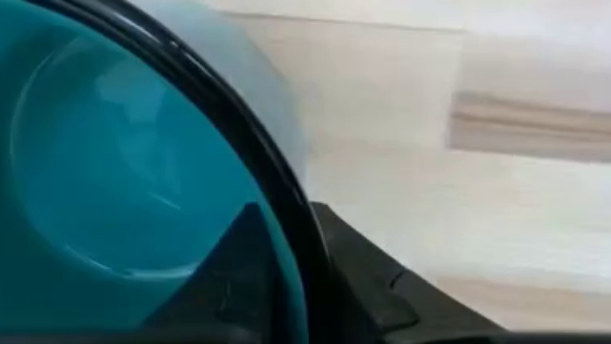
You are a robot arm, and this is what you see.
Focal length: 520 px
Q1. How far back from the lens is point [256, 138]?
A) 0.077m
B) 0.037m
C) 0.018m
A1. A

Q2. Does the camera see point [56, 312] from a shorter distance than point [426, 141]?
A) No
B) Yes
A2. B

Q3. Depth estimate for point [559, 112], please.
A) 0.180m
B) 0.104m
A3. A

Q4. What's the distance from my viewpoint to point [256, 31]?
A) 0.047m
B) 0.169m
C) 0.089m
D) 0.321m
A4. B

Q5. Is the separation between point [440, 56] and the camera under 0.1m?
A) Yes
B) No
A5. B

